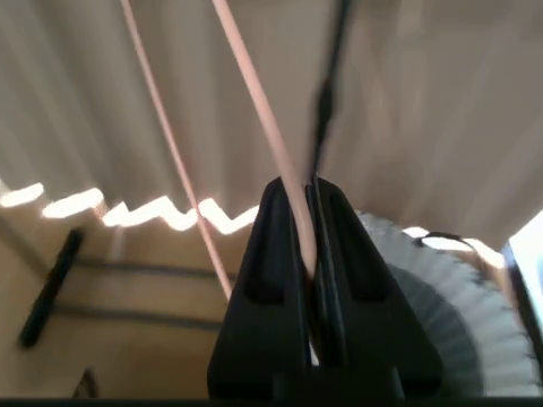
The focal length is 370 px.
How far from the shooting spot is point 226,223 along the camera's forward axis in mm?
1204

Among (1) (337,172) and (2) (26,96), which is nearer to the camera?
(2) (26,96)

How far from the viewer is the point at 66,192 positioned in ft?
3.867

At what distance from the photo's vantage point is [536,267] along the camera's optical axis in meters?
1.011

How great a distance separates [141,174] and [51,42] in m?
0.462

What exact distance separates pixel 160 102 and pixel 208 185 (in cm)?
37.6

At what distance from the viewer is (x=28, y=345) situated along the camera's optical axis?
980 millimetres

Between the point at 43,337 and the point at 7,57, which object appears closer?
the point at 7,57

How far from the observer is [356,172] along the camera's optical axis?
43.55 inches

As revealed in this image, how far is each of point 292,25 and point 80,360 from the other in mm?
977

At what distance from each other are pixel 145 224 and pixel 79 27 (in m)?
0.611

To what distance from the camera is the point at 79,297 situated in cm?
104.7

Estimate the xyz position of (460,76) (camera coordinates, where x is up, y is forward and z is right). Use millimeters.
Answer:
(290, 820, 432)

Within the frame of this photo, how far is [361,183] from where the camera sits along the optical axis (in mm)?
1127

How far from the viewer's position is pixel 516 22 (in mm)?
711

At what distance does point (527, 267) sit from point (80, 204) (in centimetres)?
138.9

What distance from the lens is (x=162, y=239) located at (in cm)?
114.3

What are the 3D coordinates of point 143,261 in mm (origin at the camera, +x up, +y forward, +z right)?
(-176, 1104, -387)

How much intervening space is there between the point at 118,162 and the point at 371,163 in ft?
2.421

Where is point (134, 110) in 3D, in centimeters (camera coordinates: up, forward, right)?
(23.0, 90.1, -33.8)

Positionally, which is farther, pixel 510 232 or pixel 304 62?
pixel 510 232
